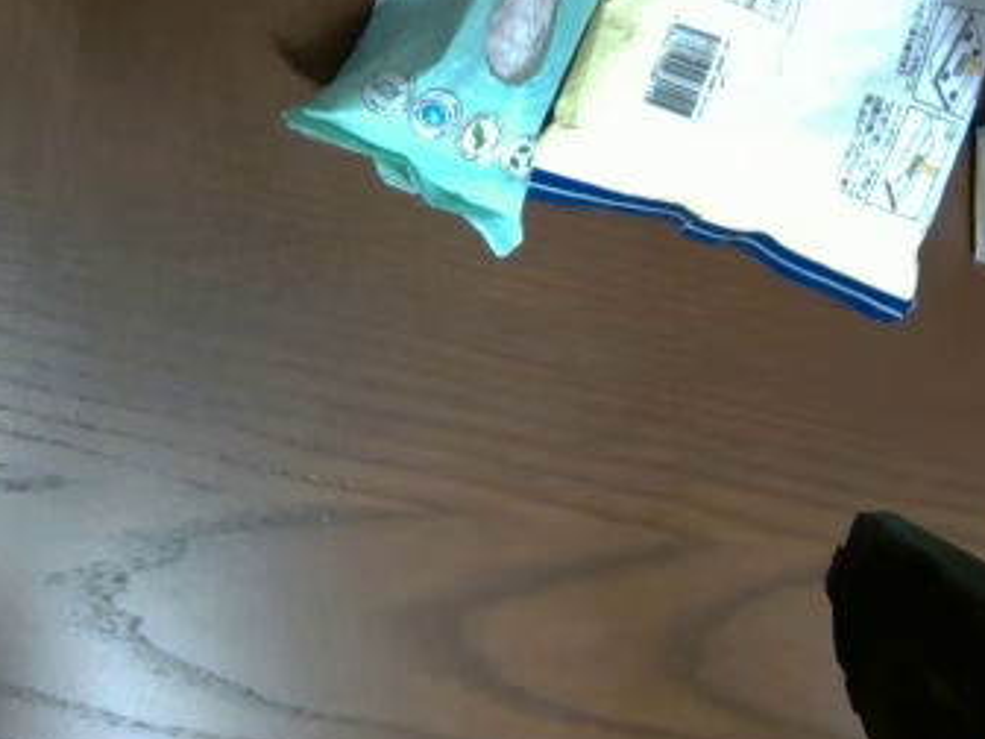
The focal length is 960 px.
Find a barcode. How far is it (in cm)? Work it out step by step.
Pixel: (690, 57)
Edge pixels: (667, 110), (698, 34)
Size in pixels = √((698 − 667)² + (110 − 34)²) = 82 px
Real size ≈ 2.3 cm
Depth = focal length × real size ÷ size in pixels = 960 × 2.3 ÷ 82 = 26.9 cm
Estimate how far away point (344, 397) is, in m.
0.296
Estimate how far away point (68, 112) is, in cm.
26.3
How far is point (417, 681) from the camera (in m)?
0.316
